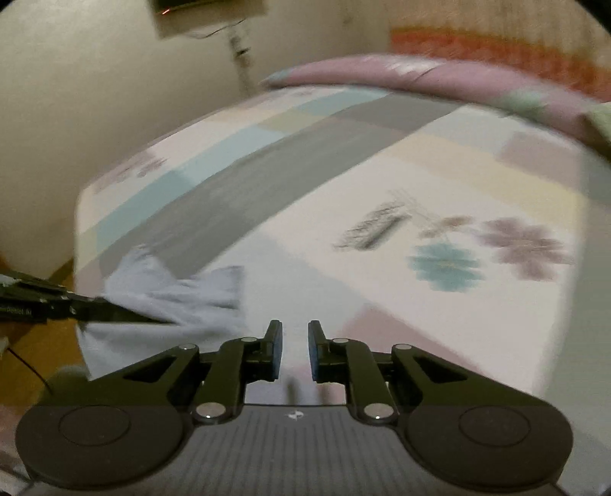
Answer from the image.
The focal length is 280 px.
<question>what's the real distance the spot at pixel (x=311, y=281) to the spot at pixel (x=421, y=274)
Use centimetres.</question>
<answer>10.9</answer>
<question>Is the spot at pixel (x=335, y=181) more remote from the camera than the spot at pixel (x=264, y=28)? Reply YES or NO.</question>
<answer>NO</answer>
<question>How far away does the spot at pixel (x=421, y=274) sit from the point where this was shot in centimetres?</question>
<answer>25.7</answer>
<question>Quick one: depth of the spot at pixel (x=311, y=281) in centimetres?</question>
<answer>27.9</answer>
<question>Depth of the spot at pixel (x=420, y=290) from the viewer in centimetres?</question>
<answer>24.4</answer>
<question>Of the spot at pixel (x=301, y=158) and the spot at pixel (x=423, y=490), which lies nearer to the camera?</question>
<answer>spot at pixel (x=423, y=490)</answer>
